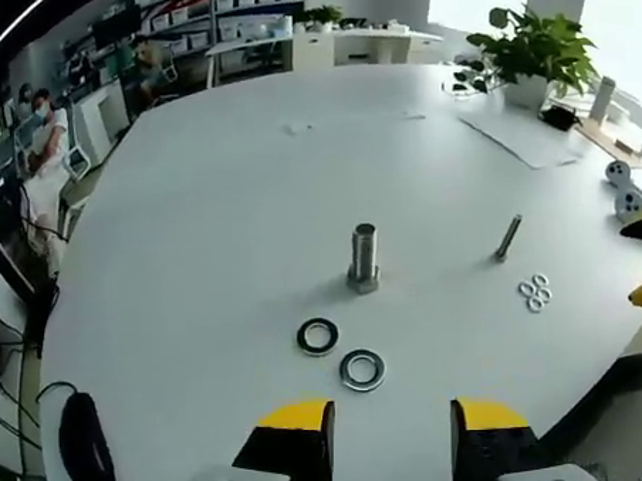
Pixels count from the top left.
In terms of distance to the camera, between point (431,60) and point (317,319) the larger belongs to point (431,60).
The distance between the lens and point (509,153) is 476 mm.
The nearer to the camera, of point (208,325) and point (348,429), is point (348,429).
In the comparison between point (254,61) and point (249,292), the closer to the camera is point (249,292).
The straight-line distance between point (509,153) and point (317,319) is 483 mm.
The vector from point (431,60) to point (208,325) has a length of 3559 mm.
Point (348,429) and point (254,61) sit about 4747 mm from each other.
